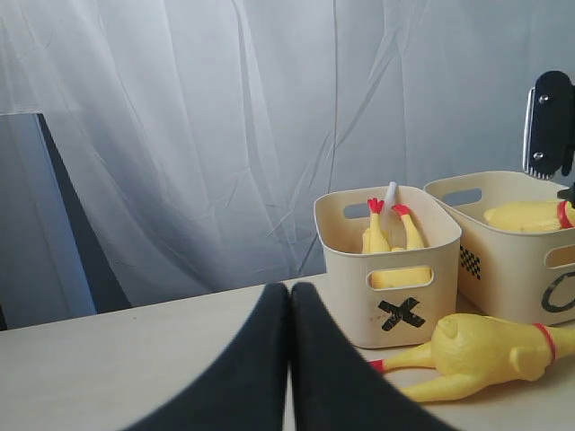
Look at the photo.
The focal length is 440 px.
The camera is 37.8 cm above the work surface.
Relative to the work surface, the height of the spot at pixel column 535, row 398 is 0.0 cm.
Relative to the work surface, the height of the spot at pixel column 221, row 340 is 0.0 cm.
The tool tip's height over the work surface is 31.2 cm.
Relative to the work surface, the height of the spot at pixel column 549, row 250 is 11.6 cm.
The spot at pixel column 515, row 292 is 5.6 cm above the work surface.
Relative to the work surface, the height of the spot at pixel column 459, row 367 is 4.2 cm.
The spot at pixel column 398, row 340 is 1.6 cm above the work surface.
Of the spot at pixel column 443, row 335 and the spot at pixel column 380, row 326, the spot at pixel column 443, row 335 is higher.
